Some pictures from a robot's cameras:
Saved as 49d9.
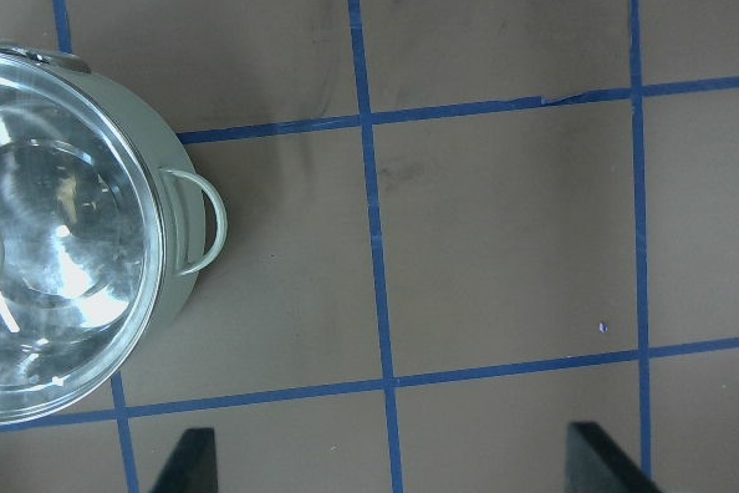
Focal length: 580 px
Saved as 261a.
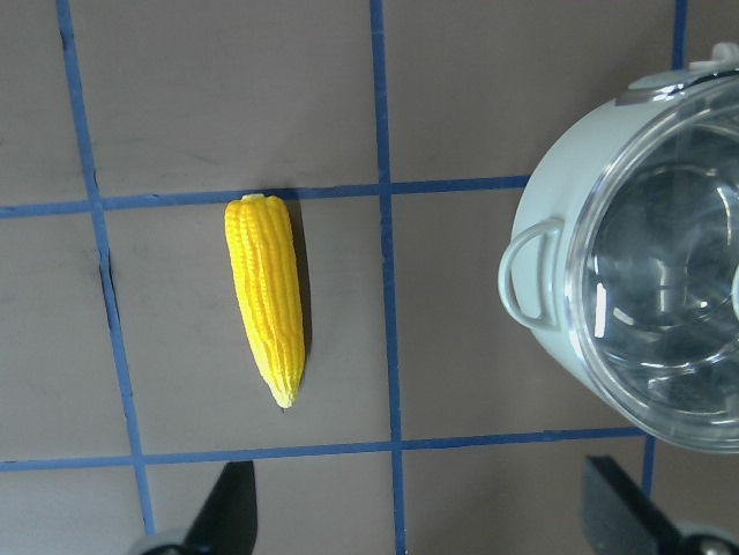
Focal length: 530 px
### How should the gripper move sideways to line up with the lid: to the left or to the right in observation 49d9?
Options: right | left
left

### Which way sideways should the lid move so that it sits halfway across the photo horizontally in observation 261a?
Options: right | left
left

